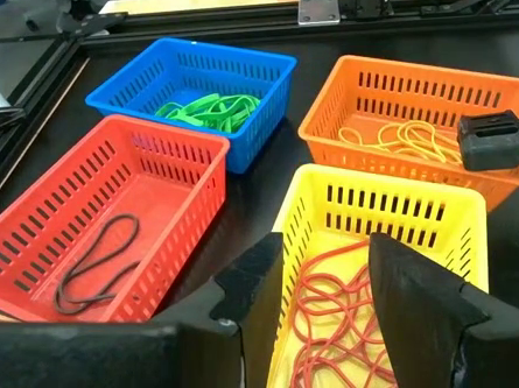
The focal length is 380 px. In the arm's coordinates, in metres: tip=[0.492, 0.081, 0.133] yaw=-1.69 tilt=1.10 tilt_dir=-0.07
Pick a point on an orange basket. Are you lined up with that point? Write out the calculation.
Orange basket: at (420, 115)
Going straight down, the gripper lands at: (339, 383)
Gap right in the picture ≈ 0.087 m
Gap up in the picture ≈ 0.207 m
Picture right, in the arm's axes = (cos(yaw), sin(yaw)) = (cos(-1.69), sin(-1.69)) = (-0.119, -0.993)
Picture up, in the arm's axes = (-sin(yaw), cos(yaw)) = (0.993, -0.119)
Move = gap right · picture right + gap up · picture up = 0.087 · (-0.119, -0.993) + 0.207 · (0.993, -0.119) = (0.195, -0.111) m
Goal = tip + move = (0.492, 0.081) + (0.195, -0.111) = (0.687, -0.030) m
Distance to move = √(0.195² + (-0.111)²) = 0.224 m
Lined up (within 0.02 m)? 0.224 ≥ 0.02, so no
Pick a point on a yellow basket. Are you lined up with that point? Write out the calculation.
Yellow basket: at (408, 210)
Going straight down, the gripper lands at: (339, 383)
Gap right in the picture ≈ 0.052 m
Gap up in the picture ≈ 0.090 m
Picture right, in the arm's axes = (cos(yaw), sin(yaw)) = (cos(-1.69), sin(-1.69)) = (-0.119, -0.993)
Picture up, in the arm's axes = (-sin(yaw), cos(yaw)) = (0.993, -0.119)
Move = gap right · picture right + gap up · picture up = 0.052 · (-0.119, -0.993) + 0.090 · (0.993, -0.119) = (0.083, -0.062) m
Goal = tip + move = (0.492, 0.081) + (0.083, -0.062) = (0.575, 0.019) m
Distance to move = √(0.083² + (-0.062)²) = 0.104 m
Lined up (within 0.02 m)? 0.104 ≥ 0.02, so no
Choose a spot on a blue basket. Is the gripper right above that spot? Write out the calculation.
Blue basket: at (198, 91)
Going straight down, the gripper lands at: (339, 383)
Gap right in the picture ≈ -0.124 m
Gap up in the picture ≈ 0.280 m
Picture right, in the arm's axes = (cos(yaw), sin(yaw)) = (cos(-1.69), sin(-1.69)) = (-0.119, -0.993)
Picture up, in the arm's axes = (-sin(yaw), cos(yaw)) = (0.993, -0.119)
Move = gap right · picture right + gap up · picture up = -0.124 · (-0.119, -0.993) + 0.280 · (0.993, -0.119) = (0.293, 0.090) m
Goal = tip + move = (0.492, 0.081) + (0.293, 0.090) = (0.785, 0.171) m
Distance to move = √(0.293² + 0.090²) = 0.307 m
Lined up (within 0.02 m)? 0.307 ≥ 0.02, so no
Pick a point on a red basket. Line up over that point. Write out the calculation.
Red basket: at (82, 225)
Going straight down, the gripper lands at: (339, 383)
Gap right in the picture ≈ -0.186 m
Gap up in the picture ≈ 0.111 m
Picture right, in the arm's axes = (cos(yaw), sin(yaw)) = (cos(-1.69), sin(-1.69)) = (-0.119, -0.993)
Picture up, in the arm's axes = (-sin(yaw), cos(yaw)) = (0.993, -0.119)
Move = gap right · picture right + gap up · picture up = -0.186 · (-0.119, -0.993) + 0.111 · (0.993, -0.119) = (0.132, 0.171) m
Goal = tip + move = (0.492, 0.081) + (0.132, 0.171) = (0.624, 0.252) m
Distance to move = √(0.132² + 0.171²) = 0.216 m
Lined up before the move (within 0.02 m)? 0.216 ≥ 0.02, so no
